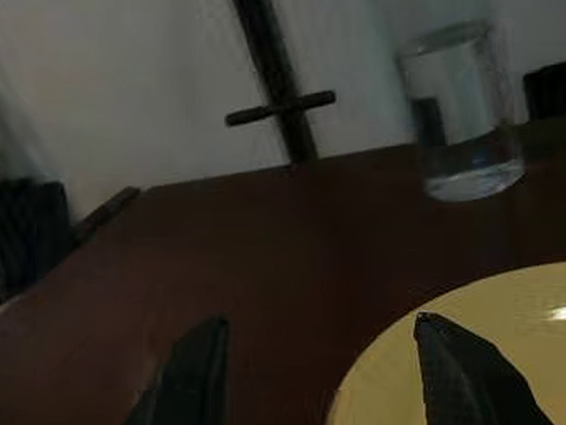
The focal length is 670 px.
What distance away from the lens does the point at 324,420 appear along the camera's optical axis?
33.1 cm

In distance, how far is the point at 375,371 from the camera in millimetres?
334

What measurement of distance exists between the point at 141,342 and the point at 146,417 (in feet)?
1.330

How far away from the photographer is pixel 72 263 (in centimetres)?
67.0

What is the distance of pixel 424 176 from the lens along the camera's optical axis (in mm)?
525

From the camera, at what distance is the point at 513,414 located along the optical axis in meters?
0.080

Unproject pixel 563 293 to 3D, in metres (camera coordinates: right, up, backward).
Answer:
(0.140, -0.041, -0.343)

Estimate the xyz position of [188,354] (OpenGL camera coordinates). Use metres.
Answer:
(-0.013, -0.020, -0.091)

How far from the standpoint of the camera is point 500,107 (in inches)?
18.70

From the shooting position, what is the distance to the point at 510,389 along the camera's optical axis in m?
0.084

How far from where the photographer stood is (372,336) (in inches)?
15.10

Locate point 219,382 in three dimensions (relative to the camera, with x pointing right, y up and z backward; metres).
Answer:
(-0.009, -0.023, -0.090)

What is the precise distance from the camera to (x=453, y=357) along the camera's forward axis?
0.092 meters

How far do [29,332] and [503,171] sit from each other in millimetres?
397
